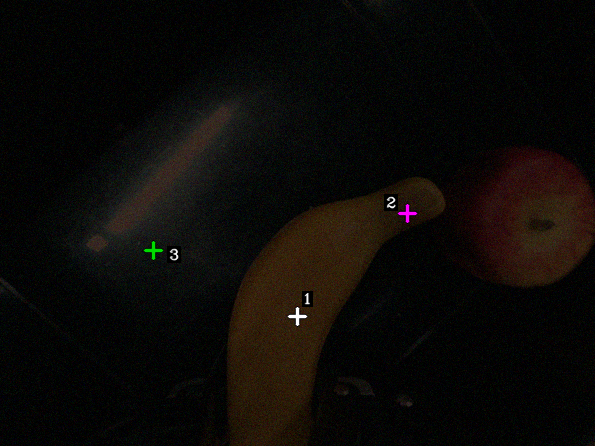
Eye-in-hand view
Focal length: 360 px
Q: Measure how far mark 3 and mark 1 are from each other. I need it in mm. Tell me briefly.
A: roughly 117 mm
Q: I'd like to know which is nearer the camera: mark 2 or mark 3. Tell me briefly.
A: Looks like mark 2.
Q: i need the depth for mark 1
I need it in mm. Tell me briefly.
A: Mark 1 sits about 117 mm away.
